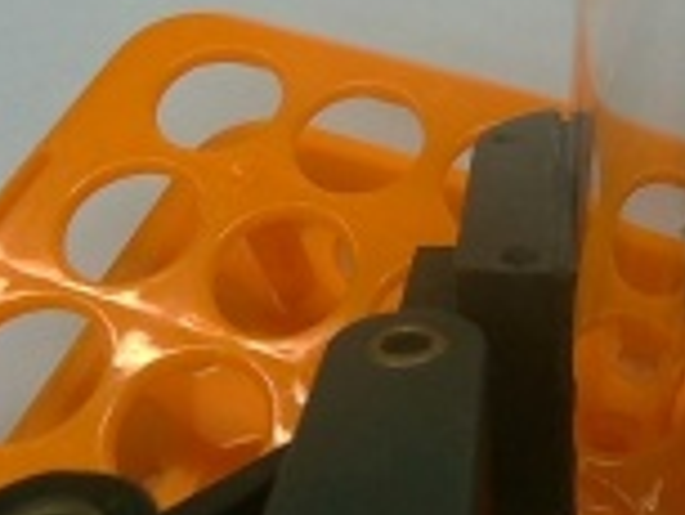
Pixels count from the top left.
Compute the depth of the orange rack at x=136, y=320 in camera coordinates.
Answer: About 12.9 cm.
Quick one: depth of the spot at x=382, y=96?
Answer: About 14.1 cm.
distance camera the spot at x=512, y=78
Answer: About 20.1 cm.
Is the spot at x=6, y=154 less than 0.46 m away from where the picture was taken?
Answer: Yep.
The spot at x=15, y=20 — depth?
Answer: About 23.4 cm.
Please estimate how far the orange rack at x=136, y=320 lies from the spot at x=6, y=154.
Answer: About 9.8 cm.
